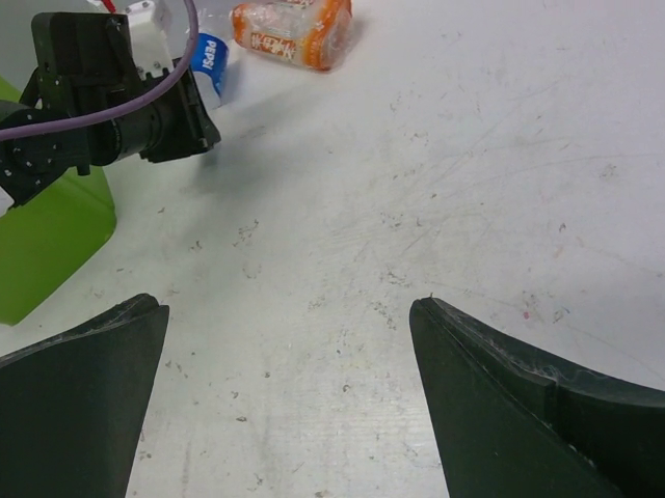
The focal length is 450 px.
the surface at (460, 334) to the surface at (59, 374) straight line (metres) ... 0.09
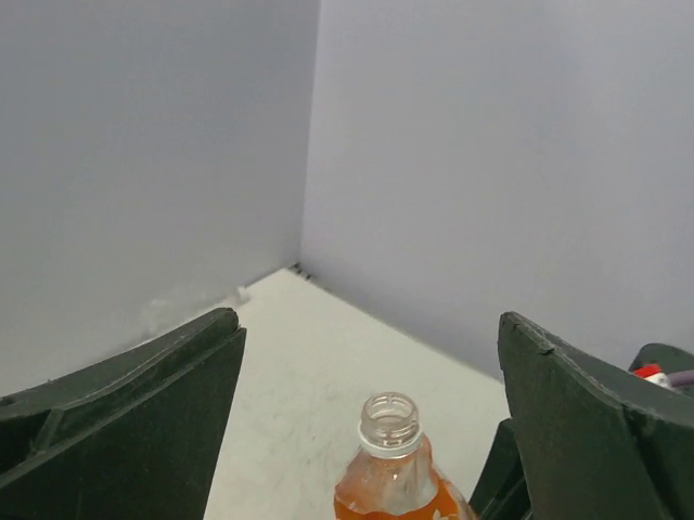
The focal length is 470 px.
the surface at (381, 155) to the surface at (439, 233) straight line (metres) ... 0.19
